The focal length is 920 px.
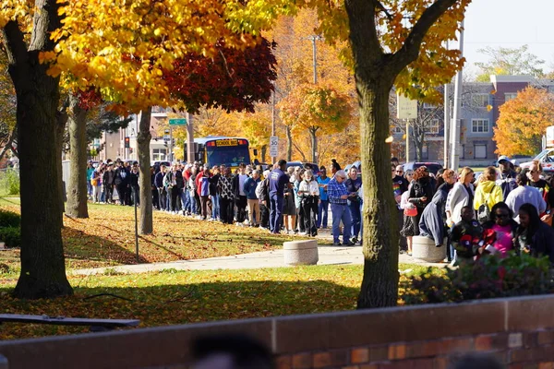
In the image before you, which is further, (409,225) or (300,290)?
(409,225)

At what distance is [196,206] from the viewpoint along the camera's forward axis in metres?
32.4

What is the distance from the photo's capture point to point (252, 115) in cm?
5981

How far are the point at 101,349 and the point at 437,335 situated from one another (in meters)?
2.21

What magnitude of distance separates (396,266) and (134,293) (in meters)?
4.32

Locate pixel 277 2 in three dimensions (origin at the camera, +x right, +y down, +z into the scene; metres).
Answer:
(0.01, -2.40, 12.05)

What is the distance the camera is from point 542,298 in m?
6.25

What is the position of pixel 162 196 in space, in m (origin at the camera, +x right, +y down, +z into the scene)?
(-4.73, 0.47, 37.62)

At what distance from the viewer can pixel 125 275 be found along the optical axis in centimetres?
1525

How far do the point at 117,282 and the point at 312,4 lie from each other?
5.13m

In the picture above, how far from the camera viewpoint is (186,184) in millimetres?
33156

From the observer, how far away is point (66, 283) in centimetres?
1141

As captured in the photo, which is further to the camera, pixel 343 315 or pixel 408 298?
pixel 408 298

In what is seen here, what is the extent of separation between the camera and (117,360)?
5.11m

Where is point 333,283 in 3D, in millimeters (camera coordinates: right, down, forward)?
(792, 1385, 12766)

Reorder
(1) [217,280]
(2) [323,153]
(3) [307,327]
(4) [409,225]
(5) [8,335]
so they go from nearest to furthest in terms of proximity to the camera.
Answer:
(3) [307,327], (5) [8,335], (1) [217,280], (4) [409,225], (2) [323,153]

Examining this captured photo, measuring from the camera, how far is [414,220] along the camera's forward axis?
17.5 m

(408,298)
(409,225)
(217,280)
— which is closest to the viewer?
(408,298)

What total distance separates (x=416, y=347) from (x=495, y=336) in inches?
24.0

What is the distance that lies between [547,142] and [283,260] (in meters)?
26.7

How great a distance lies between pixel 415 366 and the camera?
5.89 meters

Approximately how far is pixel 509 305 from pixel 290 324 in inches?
63.5
